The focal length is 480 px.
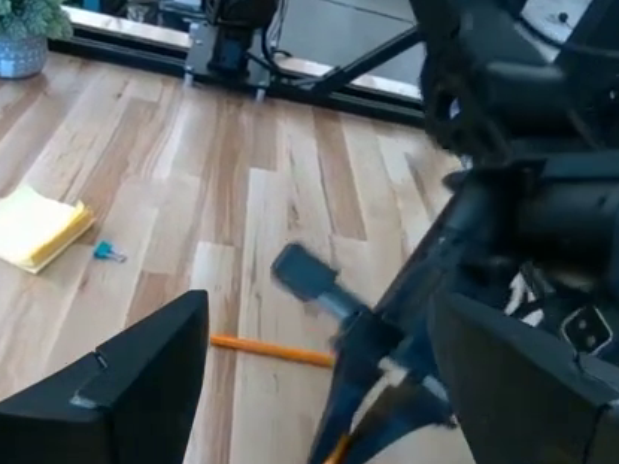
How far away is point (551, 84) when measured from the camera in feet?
0.909

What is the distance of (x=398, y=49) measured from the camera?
69.9 cm

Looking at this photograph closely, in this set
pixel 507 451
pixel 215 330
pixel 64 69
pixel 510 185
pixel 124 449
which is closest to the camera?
pixel 124 449

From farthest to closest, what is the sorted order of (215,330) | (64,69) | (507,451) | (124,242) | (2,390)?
(64,69), (124,242), (215,330), (2,390), (507,451)

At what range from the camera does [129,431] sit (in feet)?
0.199

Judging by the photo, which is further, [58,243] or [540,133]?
[58,243]

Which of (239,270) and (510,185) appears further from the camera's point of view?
(239,270)

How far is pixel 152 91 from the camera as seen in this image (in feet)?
2.147

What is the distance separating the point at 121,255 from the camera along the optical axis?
0.419 metres

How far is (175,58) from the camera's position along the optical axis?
0.711 metres

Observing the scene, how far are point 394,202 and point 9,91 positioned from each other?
48.7cm

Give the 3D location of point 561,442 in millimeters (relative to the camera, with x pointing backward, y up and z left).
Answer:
(-68, -29, -35)

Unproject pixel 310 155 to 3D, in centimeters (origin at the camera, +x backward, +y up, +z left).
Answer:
(-63.7, 10.0, -0.1)

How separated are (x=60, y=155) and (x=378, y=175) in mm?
384

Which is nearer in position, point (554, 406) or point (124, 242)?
point (554, 406)

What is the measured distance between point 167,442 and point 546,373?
2.32 inches

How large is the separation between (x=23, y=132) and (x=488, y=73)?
47.7 centimetres

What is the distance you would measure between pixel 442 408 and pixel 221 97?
0.552m

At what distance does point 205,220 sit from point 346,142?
0.926 ft

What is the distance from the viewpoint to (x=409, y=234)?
1.832 ft

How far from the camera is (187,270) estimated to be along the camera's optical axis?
42.9cm

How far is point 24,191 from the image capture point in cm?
44.1

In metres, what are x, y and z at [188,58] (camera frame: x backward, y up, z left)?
(-0.707, 0.257, 0.180)
